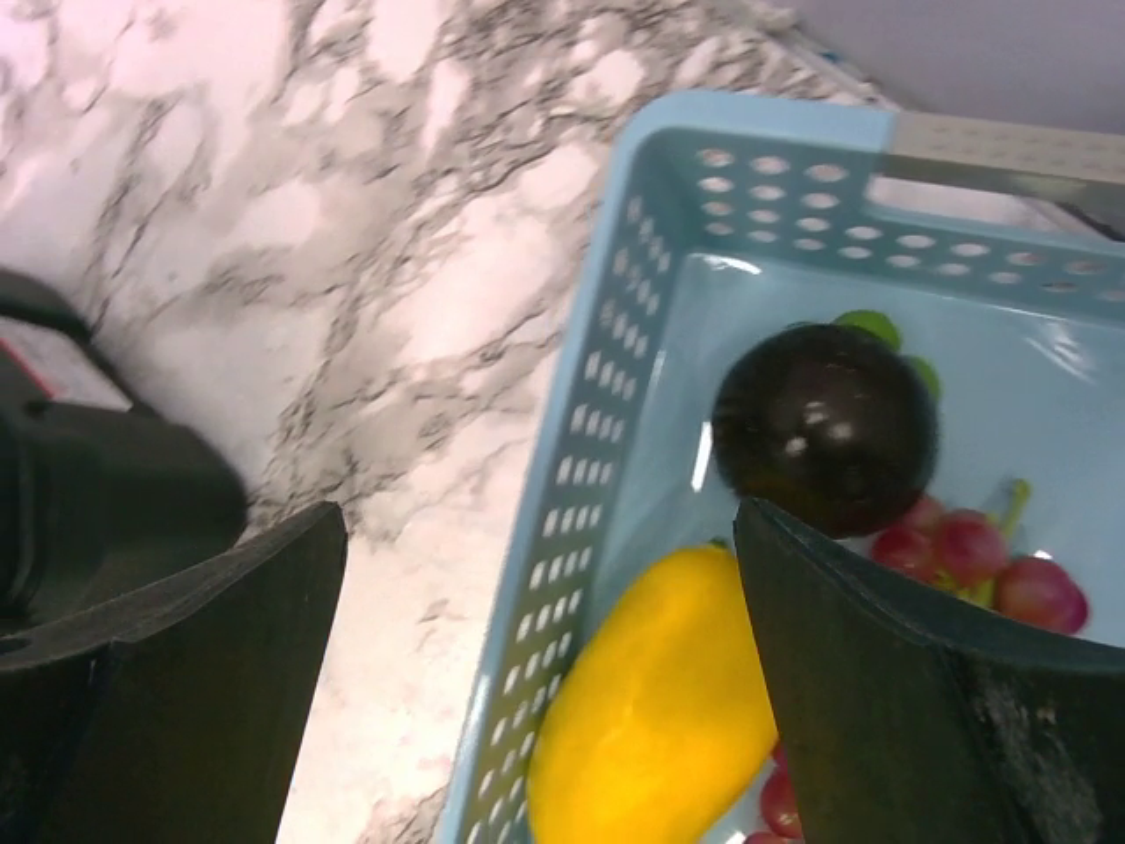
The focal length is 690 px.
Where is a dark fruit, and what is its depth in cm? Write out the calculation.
Location: (823, 426)
Endpoints: (724, 377), (933, 470)
Span in the image = √((933 - 724)² + (470 - 377)²) = 229 px
Real span ≈ 6.0 cm
Depth = focal length · real span / span in the image = 690 · 6.0 / 229 = 18.1 cm
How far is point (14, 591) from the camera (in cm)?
18.3
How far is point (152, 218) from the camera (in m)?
0.317
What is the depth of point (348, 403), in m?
0.285
